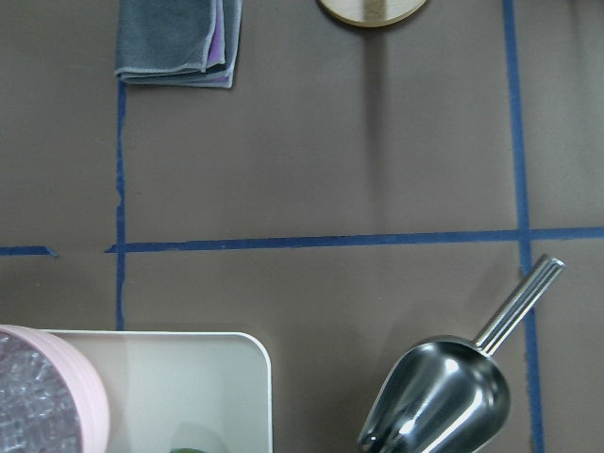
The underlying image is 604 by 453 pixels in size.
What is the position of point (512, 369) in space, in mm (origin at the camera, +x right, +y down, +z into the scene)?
(191, 131, 396)

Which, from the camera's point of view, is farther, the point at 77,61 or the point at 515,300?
the point at 77,61

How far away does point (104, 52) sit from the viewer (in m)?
0.486

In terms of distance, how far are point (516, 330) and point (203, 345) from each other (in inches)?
11.82

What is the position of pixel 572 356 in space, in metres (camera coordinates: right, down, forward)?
(0.241, 0.117, 0.389)

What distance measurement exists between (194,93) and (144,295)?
0.723ft

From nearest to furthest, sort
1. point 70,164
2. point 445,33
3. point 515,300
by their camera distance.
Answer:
point 515,300 < point 445,33 < point 70,164

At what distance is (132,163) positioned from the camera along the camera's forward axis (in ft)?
1.547

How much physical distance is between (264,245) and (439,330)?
0.613ft

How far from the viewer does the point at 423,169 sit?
0.421m

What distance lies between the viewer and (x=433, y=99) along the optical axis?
42.3 centimetres

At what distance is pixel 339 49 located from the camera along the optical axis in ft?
1.450

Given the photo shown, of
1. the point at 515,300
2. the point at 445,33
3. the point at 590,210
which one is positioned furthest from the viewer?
the point at 445,33

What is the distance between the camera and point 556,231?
0.398m

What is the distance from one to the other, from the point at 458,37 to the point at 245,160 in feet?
0.791

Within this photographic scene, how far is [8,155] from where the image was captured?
498 millimetres

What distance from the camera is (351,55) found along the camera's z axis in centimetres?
43.9

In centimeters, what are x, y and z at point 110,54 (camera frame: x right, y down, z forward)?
(-21.4, -19.0, 48.4)

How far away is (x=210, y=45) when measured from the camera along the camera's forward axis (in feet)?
1.478

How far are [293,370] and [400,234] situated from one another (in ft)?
0.556

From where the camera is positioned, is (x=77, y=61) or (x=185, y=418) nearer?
(x=185, y=418)

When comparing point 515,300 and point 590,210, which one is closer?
point 515,300

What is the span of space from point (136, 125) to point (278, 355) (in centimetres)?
28.7
